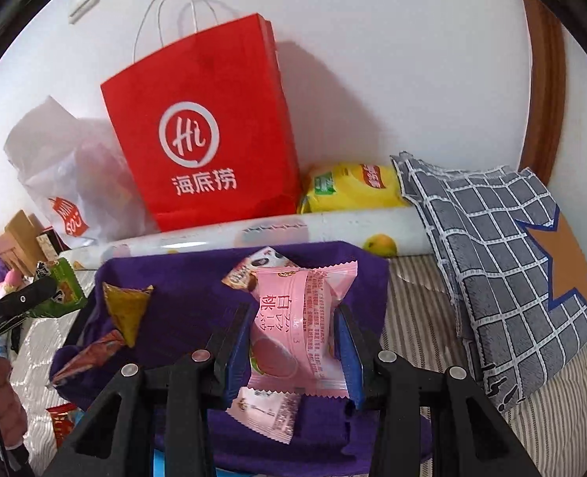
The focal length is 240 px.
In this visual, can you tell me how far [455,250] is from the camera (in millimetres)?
179

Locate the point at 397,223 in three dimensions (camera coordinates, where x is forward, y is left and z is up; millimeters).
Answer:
(255, -116, 18)

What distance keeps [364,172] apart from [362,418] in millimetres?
305

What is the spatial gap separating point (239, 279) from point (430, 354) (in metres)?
0.18

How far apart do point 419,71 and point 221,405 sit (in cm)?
41.5

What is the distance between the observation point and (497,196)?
0.24 m

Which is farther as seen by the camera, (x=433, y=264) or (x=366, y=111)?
(x=366, y=111)

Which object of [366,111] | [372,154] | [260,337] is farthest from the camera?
[372,154]

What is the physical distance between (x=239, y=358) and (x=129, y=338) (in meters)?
0.20

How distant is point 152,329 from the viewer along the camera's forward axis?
0.725ft

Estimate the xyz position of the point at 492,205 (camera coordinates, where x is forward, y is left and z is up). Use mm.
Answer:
(234, -257, 46)

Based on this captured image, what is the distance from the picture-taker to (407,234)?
24.8cm

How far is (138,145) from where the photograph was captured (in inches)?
10.07

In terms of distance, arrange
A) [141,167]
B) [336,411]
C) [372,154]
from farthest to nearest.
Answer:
[372,154] → [141,167] → [336,411]

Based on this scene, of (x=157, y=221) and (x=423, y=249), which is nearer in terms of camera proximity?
(x=423, y=249)

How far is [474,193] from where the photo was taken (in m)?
0.25

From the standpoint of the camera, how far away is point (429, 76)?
0.26 m

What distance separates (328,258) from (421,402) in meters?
0.18

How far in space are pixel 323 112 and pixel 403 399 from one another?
356 millimetres

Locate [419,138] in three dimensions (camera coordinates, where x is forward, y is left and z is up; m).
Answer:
(0.331, -0.202, 0.163)

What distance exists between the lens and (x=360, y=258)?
23.1cm

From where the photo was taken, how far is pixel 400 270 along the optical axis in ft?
0.82
